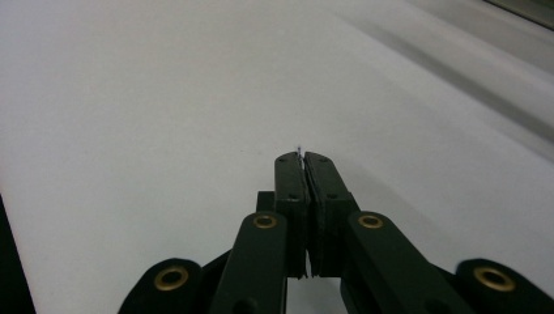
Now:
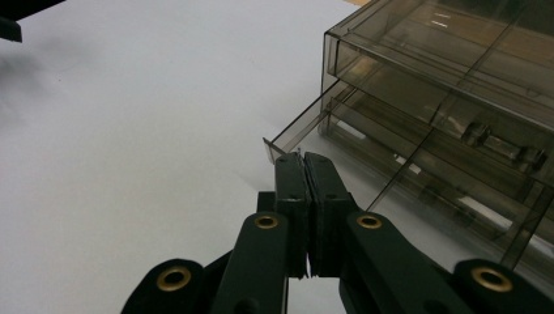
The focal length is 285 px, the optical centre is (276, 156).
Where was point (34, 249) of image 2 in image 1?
[69, 85]
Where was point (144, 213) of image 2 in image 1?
[204, 52]
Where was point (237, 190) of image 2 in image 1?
[332, 29]
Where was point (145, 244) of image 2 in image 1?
[206, 84]
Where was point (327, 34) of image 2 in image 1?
out of view
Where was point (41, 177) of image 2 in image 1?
[77, 16]
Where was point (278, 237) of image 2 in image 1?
on the gripper
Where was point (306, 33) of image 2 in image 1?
out of view
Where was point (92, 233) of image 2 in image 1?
[137, 71]
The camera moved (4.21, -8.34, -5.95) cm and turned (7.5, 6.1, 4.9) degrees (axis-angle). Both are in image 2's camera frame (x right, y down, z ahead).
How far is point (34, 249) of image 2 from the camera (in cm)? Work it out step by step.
In image 1: (69, 85)
Lens distortion: small
Without the rotation = (69, 85) rotated by (-7.5, -6.1, -4.9) degrees = (19, 139)
Shift in y = 139 - 249 = -110 px
Pixels from centre = 139 - 156 = -17 px
Depth = (focal length * move down - pixels from centre * move ahead) / shift = (285 * (-8.34) - (-17) * (-5.95)) / (-110) = (-2376.9 - 101.15) / (-110) = -2478.05 / (-110) = 22.5 cm
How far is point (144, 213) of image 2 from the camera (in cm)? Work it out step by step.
In image 1: (204, 52)
Lens distortion: small
Without the rotation = (204, 52) rotated by (-7.5, -6.1, -4.9) degrees = (167, 97)
Shift in y = 97 - 213 = -116 px
Pixels from centre = 97 - 156 = -59 px
Depth = (focal length * move down - pixels from centre * move ahead) / shift = (285 * (-8.34) - (-59) * (-5.95)) / (-116) = (-2376.9 - 351.05) / (-116) = -2727.95 / (-116) = 23.5 cm
